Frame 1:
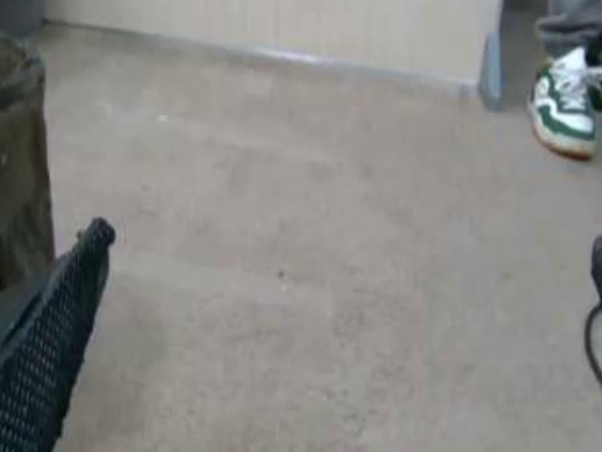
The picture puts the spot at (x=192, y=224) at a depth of 82.6 centimetres.
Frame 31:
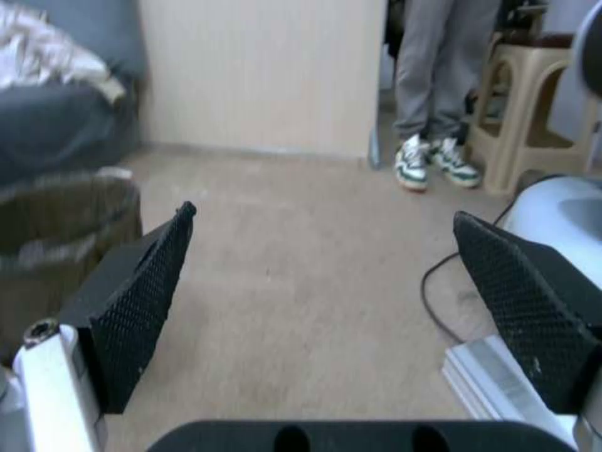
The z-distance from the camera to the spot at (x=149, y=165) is 134.8 centimetres.
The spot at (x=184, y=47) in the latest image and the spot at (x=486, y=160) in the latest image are 134.5 centimetres apart.
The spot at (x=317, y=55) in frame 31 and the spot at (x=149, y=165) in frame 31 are 82.2 centimetres apart.
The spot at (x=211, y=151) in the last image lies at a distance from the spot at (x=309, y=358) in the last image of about 112.8 centimetres.
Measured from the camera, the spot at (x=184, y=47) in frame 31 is 138.4 centimetres away.
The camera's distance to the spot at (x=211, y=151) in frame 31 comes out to 150.9 centimetres.
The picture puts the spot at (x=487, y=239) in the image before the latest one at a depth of 85.6 centimetres.
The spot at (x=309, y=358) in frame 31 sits 59.2 centimetres from the camera.
